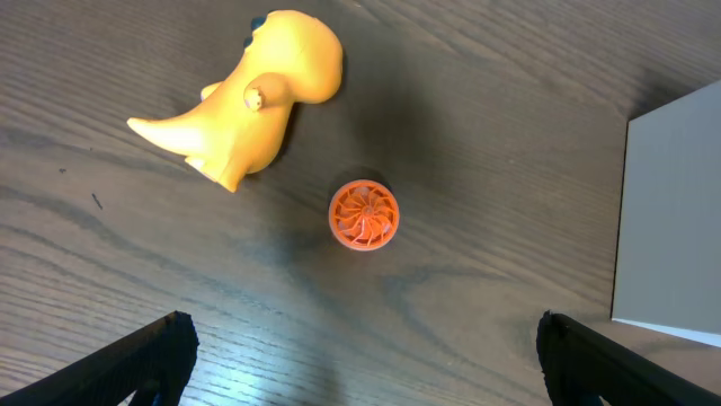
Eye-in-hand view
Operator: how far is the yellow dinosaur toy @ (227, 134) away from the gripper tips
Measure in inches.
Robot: 6.7 in
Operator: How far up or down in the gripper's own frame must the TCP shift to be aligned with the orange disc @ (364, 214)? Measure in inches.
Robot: 1.9 in down
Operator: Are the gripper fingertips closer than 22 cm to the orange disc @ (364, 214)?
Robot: yes
